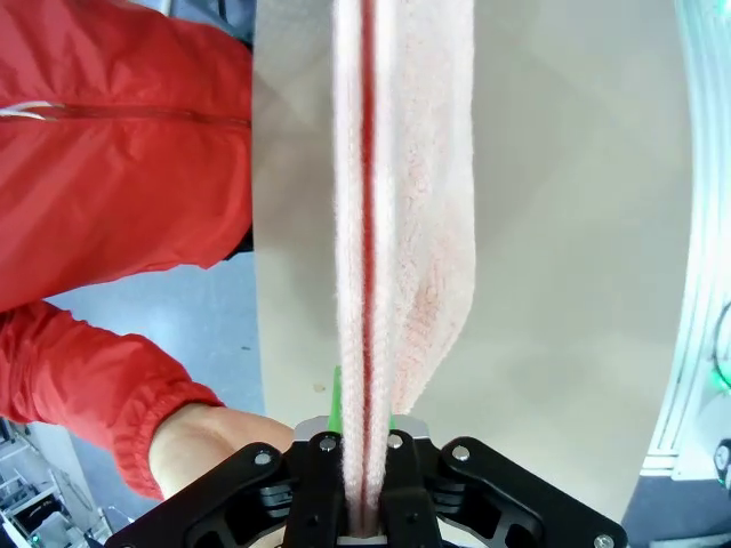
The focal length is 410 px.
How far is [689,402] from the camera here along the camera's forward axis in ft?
1.784

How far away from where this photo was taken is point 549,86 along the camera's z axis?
0.420 m

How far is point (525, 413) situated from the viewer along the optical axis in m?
0.507

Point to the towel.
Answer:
(400, 171)

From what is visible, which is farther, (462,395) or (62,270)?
(462,395)

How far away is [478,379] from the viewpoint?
1.707 ft

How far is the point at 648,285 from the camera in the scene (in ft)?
1.393

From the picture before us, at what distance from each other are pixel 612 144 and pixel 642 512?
1763 mm

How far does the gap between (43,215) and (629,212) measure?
2.077 feet

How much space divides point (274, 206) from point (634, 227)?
475 mm

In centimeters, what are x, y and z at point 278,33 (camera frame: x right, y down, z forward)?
(-12.6, -35.7, 51.7)

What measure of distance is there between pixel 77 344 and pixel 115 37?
33.0cm

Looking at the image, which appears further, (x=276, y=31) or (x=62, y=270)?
(x=276, y=31)

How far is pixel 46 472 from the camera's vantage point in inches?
119.41

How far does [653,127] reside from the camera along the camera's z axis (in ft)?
1.266

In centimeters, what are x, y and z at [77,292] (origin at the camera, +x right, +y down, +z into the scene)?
(-180.0, 7.8, 215.5)

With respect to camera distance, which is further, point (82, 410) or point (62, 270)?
point (62, 270)

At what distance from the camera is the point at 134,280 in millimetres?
1916
